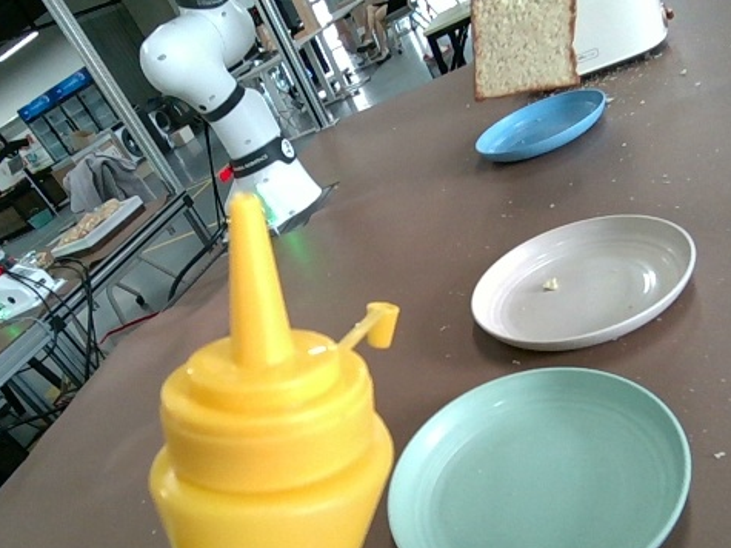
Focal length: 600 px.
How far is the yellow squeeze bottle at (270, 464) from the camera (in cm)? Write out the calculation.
Actual size ≈ 3.8 cm
Edge pixels: (165, 432), (379, 497)
Size in pixels = sqrt((379 - 165)^2 + (497 - 432)^2) = 224 px
Distance = focal length * actual size / size in pixels = 600 * 3.8 / 224 = 10.2 cm
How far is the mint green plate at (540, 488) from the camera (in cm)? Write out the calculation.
Actual size ≈ 19.5 cm
Edge pixels: (390, 518), (690, 458)
Size in pixels = sqrt((690 - 390)^2 + (518 - 458)^2) = 306 px
Distance = focal length * actual size / size in pixels = 600 * 19.5 / 306 = 38.2 cm
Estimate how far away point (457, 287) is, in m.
0.679
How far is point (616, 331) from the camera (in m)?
0.469
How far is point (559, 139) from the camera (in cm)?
83.2
